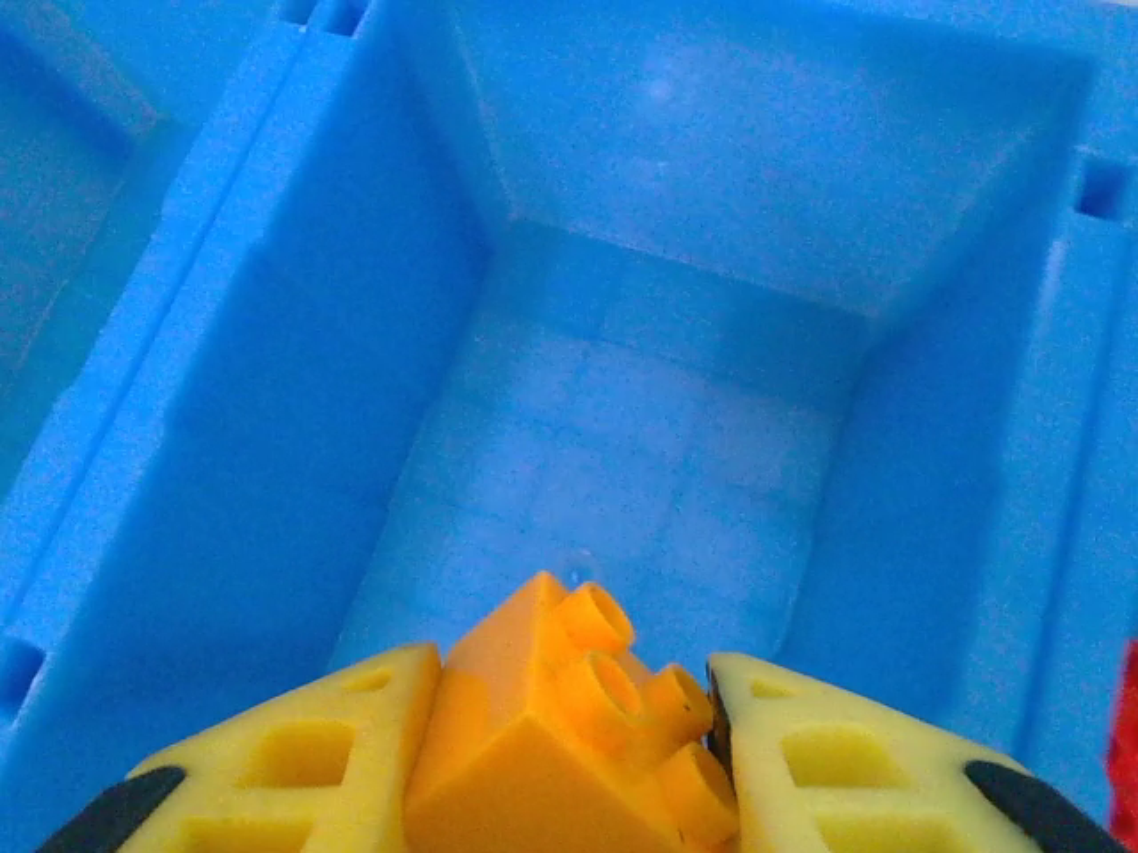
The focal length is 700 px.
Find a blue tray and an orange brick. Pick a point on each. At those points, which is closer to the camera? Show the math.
Blue tray: pixel (724, 315), depth ≈ 22.6 cm
Orange brick: pixel (562, 747), depth ≈ 6.2 cm
Compare the depths: 6.2 < 22.6
Closer: orange brick
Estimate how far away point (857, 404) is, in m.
0.207
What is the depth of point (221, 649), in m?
0.155
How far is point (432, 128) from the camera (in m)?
0.169
